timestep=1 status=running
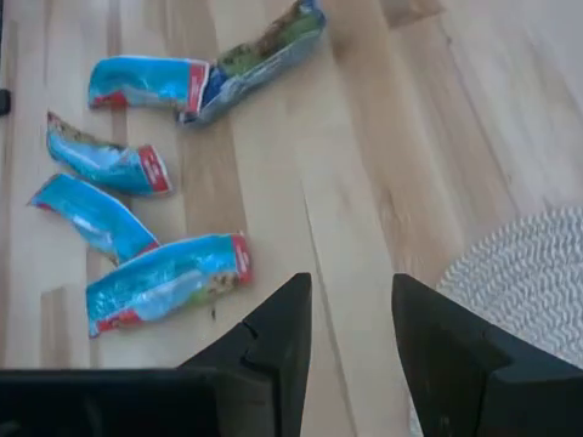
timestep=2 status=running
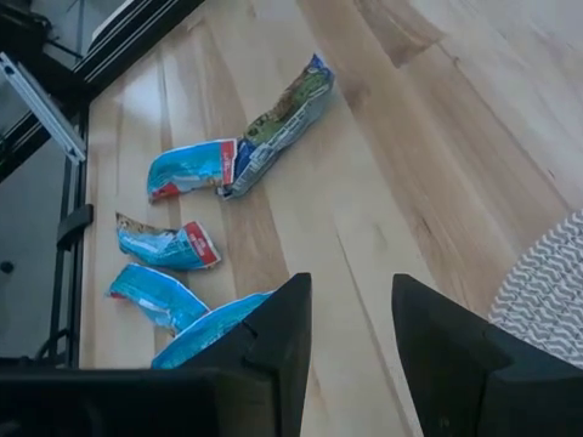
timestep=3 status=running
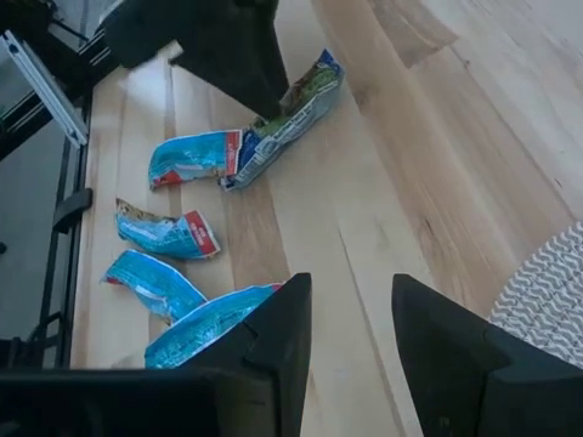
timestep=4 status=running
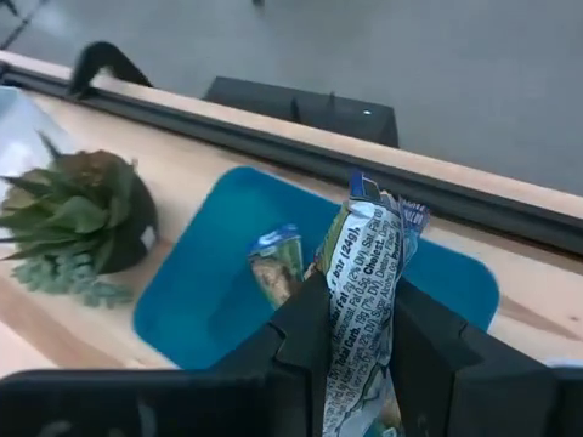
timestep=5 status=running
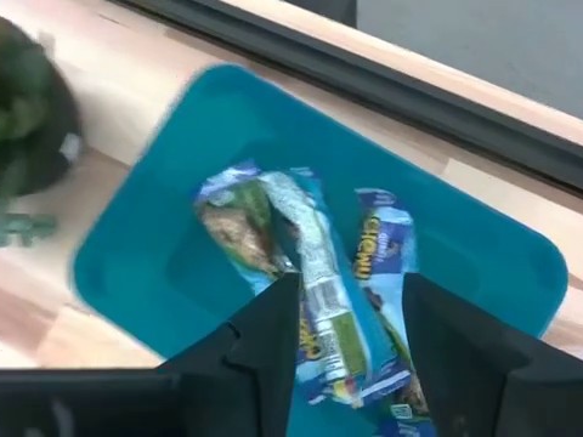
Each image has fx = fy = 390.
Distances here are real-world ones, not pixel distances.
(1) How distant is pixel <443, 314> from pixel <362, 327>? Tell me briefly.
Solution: Approximately 10.9 centimetres.
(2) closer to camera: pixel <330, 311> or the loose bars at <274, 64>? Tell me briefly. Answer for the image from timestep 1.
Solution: That's pixel <330, 311>.
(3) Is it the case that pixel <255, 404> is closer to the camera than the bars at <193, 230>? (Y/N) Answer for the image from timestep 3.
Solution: Y.
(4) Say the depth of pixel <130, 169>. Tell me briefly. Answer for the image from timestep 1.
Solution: 28.7 centimetres.
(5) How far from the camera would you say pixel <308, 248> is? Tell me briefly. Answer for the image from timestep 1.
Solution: The depth is 25.0 centimetres.
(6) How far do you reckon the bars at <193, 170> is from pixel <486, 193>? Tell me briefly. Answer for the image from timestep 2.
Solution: Roughly 21.9 centimetres in a straight line.
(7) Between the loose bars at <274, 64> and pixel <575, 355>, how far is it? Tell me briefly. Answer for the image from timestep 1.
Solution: Close to 25.2 centimetres.
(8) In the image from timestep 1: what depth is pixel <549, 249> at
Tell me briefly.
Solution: I'd estimate 19.9 centimetres.
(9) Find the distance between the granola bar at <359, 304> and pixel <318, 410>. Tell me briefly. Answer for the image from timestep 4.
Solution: 2.5 centimetres or so.
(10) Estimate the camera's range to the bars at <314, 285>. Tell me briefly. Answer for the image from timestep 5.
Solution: I'd say 18.9 centimetres.
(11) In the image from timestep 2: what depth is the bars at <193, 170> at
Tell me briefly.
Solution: Around 32.4 centimetres.
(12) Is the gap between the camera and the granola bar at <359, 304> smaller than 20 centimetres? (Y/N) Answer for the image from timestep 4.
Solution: Y.
